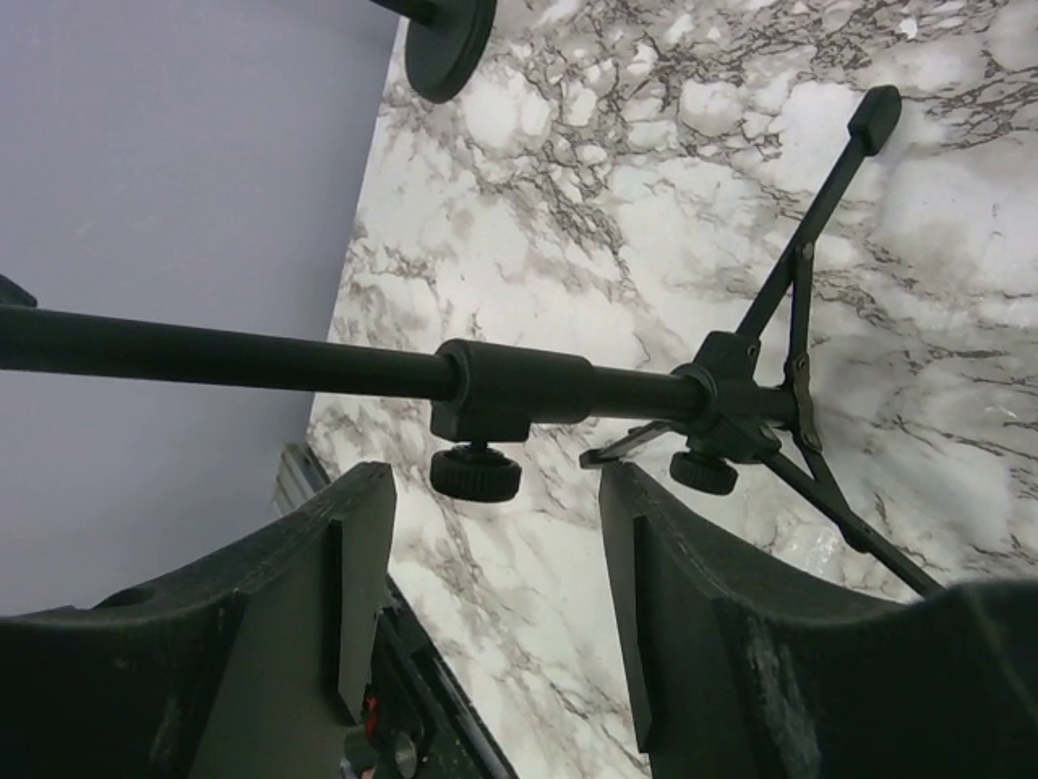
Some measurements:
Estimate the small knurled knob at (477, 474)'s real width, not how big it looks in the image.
1.3 centimeters
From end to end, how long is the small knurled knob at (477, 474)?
2.1 centimeters
